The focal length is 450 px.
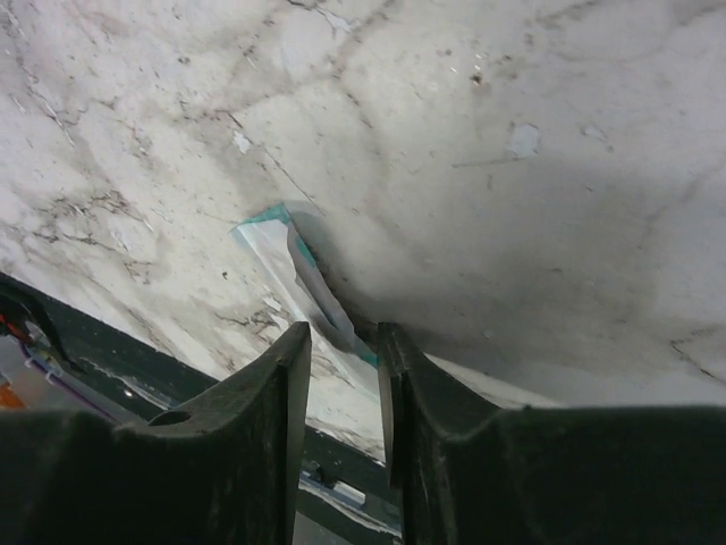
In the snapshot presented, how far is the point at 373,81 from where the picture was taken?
102 millimetres

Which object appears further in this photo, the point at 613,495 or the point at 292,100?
the point at 292,100

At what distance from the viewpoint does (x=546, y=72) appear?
0.274 ft

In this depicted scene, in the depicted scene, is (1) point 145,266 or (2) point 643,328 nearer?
(2) point 643,328

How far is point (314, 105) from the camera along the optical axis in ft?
0.373

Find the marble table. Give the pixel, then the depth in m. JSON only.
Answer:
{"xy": [533, 170], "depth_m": 0.096}

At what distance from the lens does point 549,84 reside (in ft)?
0.277

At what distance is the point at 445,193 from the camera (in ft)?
0.360

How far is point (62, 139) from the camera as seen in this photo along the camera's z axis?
186 millimetres

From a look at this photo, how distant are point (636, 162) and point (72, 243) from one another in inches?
10.61

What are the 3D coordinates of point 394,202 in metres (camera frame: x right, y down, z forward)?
(0.008, -0.019, 0.119)

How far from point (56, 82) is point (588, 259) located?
190mm

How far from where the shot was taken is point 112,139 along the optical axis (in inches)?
6.60

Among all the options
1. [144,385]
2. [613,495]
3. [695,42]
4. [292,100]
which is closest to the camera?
[613,495]

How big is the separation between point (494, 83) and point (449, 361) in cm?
8.7

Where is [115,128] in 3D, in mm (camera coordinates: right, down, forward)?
(-92, -54, 163)

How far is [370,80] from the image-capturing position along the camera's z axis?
0.336ft
